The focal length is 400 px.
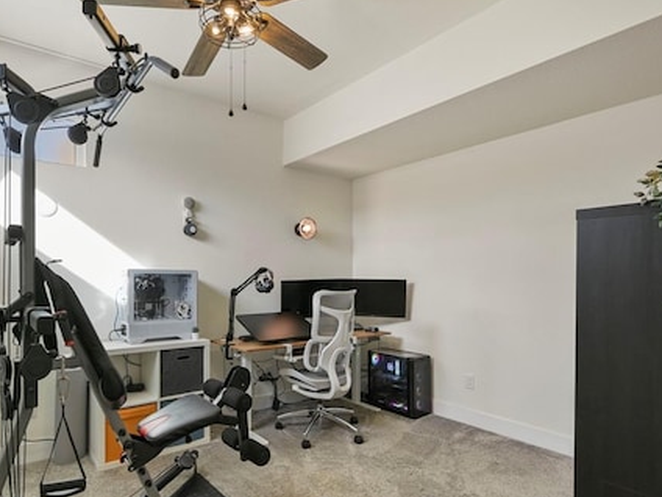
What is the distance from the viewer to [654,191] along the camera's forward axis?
1423 millimetres

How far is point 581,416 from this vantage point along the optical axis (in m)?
1.52

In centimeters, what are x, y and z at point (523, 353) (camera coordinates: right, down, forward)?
(156, 89, 348)

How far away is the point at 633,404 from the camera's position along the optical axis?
4.64 ft

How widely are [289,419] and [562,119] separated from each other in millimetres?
3298

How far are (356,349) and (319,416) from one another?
31.9 inches

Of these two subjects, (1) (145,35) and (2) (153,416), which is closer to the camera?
(2) (153,416)

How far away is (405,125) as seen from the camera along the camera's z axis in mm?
3275

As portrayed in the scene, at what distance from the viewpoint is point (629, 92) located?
9.64ft

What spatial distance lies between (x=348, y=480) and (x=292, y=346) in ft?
3.94

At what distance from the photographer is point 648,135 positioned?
304cm

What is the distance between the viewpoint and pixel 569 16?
2.35 m

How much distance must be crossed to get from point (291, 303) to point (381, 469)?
188 cm

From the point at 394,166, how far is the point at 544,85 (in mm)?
1876

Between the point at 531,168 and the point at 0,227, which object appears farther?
the point at 531,168

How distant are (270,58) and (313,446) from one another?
2.95 metres

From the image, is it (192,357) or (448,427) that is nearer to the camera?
(192,357)

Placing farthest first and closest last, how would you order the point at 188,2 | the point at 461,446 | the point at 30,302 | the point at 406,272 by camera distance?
the point at 406,272 > the point at 461,446 > the point at 188,2 > the point at 30,302

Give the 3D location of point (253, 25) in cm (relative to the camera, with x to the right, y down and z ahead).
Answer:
(-40, -108, 203)

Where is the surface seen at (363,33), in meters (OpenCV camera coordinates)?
(0.18, -1.42, 2.85)

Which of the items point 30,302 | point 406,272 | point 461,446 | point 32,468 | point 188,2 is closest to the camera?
point 30,302

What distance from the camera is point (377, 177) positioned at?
4721mm

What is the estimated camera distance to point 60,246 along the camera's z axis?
2816mm
